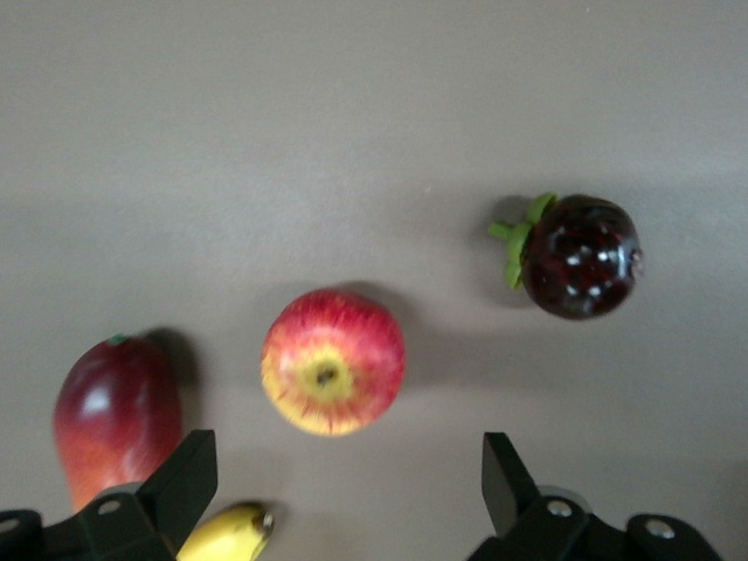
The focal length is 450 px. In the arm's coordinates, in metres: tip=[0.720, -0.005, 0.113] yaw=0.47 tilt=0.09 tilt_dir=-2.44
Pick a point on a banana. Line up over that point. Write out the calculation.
Banana: at (228, 533)
Spot straight below the gripper: (366, 403)
Error right in the image ≈ -0.092 m
Error up in the image ≈ -0.099 m
Image right, in the arm's axes = (cos(yaw), sin(yaw)) = (cos(0.47), sin(0.47)) = (0.892, 0.453)
Image up, in the arm's axes = (-sin(yaw), cos(yaw)) = (-0.453, 0.892)
Move = error right × image right + error up × image up = -0.092 × (0.892, 0.453) + (-0.099) × (-0.453, 0.892) = (-0.037, -0.130) m
New position = tip + move = (0.720, -0.005) + (-0.037, -0.130) = (0.683, -0.135) m
Length of the move = √((-0.037)² + (-0.130)²) = 0.135 m
Lined up before the move (within 0.02 m)? 0.135 ≥ 0.02, so no
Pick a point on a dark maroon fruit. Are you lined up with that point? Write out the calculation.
Dark maroon fruit: at (580, 257)
Spot straight below the gripper: (366, 403)
Error right in the image ≈ 0.099 m
Error up in the image ≈ 0.067 m
Image right, in the arm's axes = (cos(yaw), sin(yaw)) = (cos(0.47), sin(0.47)) = (0.892, 0.453)
Image up, in the arm's axes = (-sin(yaw), cos(yaw)) = (-0.453, 0.892)
Move = error right × image right + error up × image up = 0.099 × (0.892, 0.453) + 0.067 × (-0.453, 0.892) = (0.058, 0.105) m
New position = tip + move = (0.720, -0.005) + (0.058, 0.105) = (0.778, 0.100) m
Length of the move = √(0.058² + 0.105²) = 0.120 m
Lined up (within 0.02 m)? 0.120 ≥ 0.02, so no
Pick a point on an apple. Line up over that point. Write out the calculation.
Apple: at (333, 360)
Spot straight below the gripper: (366, 403)
Error right in the image ≈ -0.016 m
Error up in the image ≈ 0.020 m
Image right, in the arm's axes = (cos(yaw), sin(yaw)) = (cos(0.47), sin(0.47)) = (0.892, 0.453)
Image up, in the arm's axes = (-sin(yaw), cos(yaw)) = (-0.453, 0.892)
Move = error right × image right + error up × image up = -0.016 × (0.892, 0.453) + 0.020 × (-0.453, 0.892) = (-0.023, 0.011) m
New position = tip + move = (0.720, -0.005) + (-0.023, 0.011) = (0.697, 0.006) m
Length of the move = √((-0.023)² + 0.011²) = 0.025 m
Lined up before the move (within 0.02 m)? 0.025 ≥ 0.02, so no
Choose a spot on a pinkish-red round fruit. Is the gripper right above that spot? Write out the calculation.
Pinkish-red round fruit: at (117, 415)
Spot straight below the gripper: (366, 403)
Error right in the image ≈ -0.136 m
Error up in the image ≈ -0.014 m
Image right, in the arm's axes = (cos(yaw), sin(yaw)) = (cos(0.47), sin(0.47)) = (0.892, 0.453)
Image up, in the arm's axes = (-sin(yaw), cos(yaw)) = (-0.453, 0.892)
Move = error right × image right + error up × image up = -0.136 × (0.892, 0.453) + (-0.014) × (-0.453, 0.892) = (-0.115, -0.074) m
New position = tip + move = (0.720, -0.005) + (-0.115, -0.074) = (0.605, -0.079) m
Length of the move = √((-0.115)² + (-0.074)²) = 0.137 m
Lined up (within 0.02 m)? 0.137 ≥ 0.02, so no
